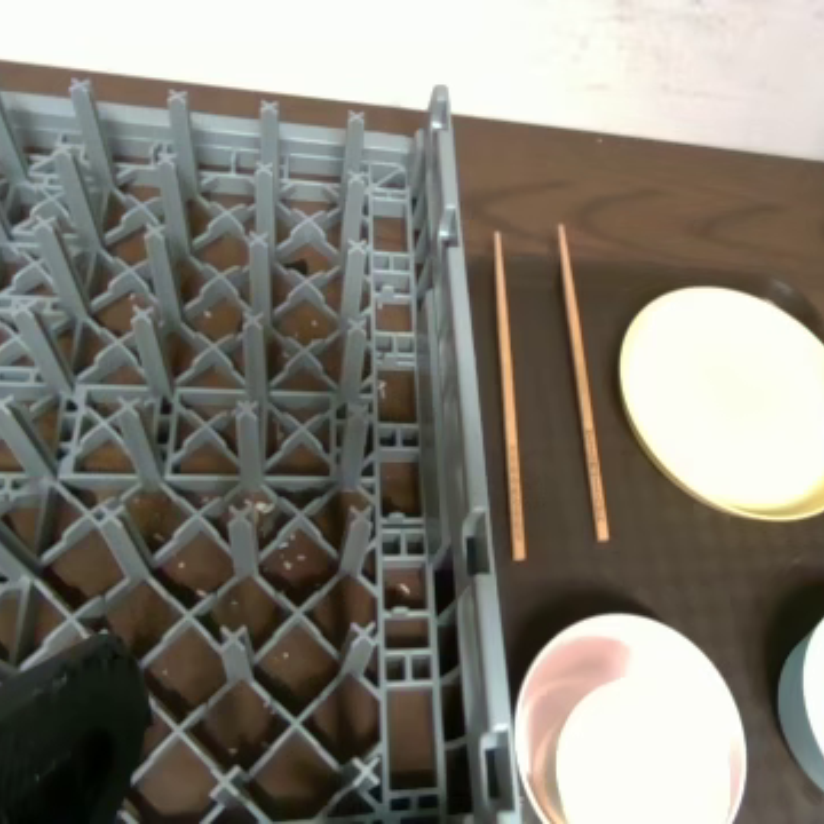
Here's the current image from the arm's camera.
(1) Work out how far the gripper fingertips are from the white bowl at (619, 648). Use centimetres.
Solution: I estimate 32.1 cm.
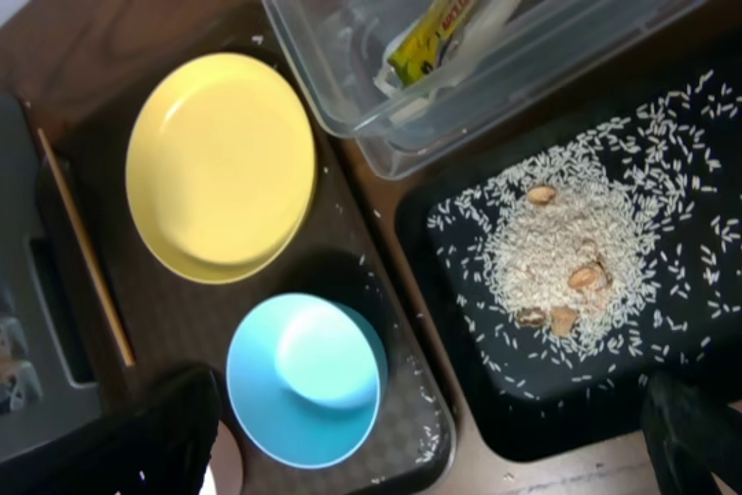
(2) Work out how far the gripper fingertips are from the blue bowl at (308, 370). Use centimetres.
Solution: I estimate 28.0 cm.
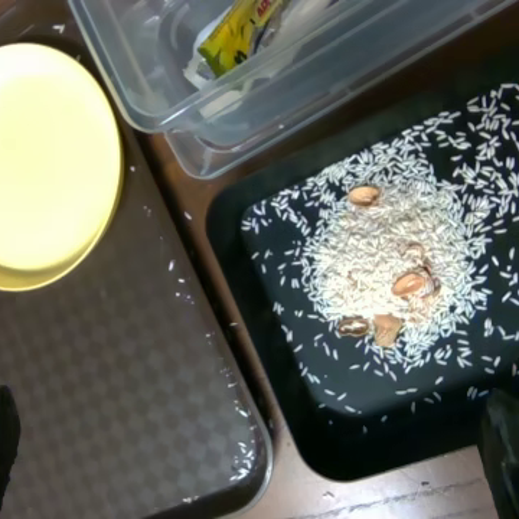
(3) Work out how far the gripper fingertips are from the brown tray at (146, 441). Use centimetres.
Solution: I estimate 27.7 cm.
